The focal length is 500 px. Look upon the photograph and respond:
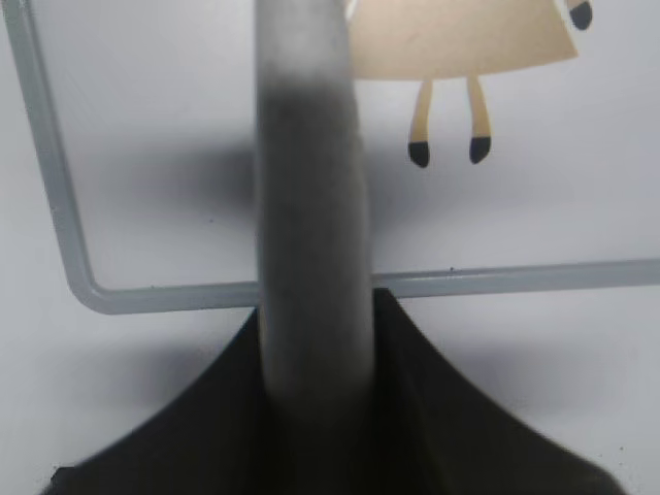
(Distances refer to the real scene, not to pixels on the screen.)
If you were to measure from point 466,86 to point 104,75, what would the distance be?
0.095 meters

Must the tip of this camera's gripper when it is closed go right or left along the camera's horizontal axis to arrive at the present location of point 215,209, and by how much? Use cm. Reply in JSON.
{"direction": "left", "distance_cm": 3.3}

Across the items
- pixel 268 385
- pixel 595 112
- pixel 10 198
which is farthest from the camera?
pixel 10 198

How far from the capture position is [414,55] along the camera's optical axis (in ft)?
0.422

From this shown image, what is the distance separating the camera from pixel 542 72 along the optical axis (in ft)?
0.420

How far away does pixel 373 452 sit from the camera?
0.286ft

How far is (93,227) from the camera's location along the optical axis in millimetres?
150

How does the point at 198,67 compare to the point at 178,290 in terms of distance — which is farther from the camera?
the point at 178,290

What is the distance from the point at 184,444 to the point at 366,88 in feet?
0.318

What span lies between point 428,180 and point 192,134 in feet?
0.217

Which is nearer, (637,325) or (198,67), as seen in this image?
(198,67)

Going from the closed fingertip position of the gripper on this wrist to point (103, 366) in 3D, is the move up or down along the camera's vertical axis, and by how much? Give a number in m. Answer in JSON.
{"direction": "down", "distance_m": 0.021}

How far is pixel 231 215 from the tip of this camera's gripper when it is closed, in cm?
4.7

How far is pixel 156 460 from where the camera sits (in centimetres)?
6.1

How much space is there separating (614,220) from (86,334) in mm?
165

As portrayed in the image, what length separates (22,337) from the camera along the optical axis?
0.169 m

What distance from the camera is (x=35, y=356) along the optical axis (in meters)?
0.172

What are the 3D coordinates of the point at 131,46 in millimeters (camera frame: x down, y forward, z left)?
(-47, 133, 52)

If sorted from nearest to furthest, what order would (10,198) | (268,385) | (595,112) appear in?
(268,385) → (595,112) → (10,198)

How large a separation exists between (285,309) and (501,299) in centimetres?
9.8

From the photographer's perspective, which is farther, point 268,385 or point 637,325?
point 637,325

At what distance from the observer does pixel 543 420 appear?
0.550ft

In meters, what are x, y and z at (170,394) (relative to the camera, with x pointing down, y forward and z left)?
(0.057, 0.174, 0.055)

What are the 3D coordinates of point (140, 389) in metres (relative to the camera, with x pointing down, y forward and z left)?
(0.055, 0.174, 0.065)

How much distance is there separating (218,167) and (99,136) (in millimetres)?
34

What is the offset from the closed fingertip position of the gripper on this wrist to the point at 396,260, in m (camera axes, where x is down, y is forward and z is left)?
(-0.016, 0.026, -0.020)

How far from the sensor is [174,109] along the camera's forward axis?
0.137 metres
